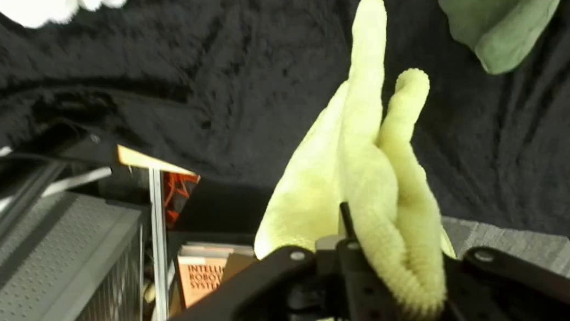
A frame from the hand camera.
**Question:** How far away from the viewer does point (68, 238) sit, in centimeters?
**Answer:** 118.5 cm from the camera.

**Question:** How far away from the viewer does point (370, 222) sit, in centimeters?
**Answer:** 12.1 cm from the camera.

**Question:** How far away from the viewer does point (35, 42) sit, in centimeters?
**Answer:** 41.4 cm from the camera.

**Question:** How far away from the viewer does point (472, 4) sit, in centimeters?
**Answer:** 35.0 cm from the camera.

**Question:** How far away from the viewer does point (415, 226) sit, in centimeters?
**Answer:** 12.4 cm from the camera.

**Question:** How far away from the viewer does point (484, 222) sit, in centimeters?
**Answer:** 45.6 cm from the camera.

